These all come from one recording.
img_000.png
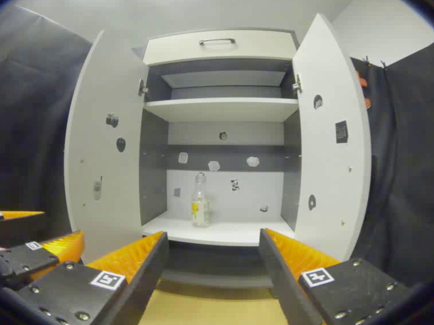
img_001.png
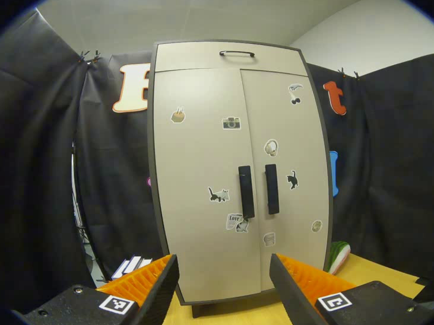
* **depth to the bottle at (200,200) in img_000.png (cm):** 62.6
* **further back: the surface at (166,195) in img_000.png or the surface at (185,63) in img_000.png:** surface at (166,195) in img_000.png
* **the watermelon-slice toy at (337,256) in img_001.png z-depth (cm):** 58.4
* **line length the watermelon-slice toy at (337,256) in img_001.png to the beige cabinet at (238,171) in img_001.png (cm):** 62.8
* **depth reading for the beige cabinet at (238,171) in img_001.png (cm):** 46.7
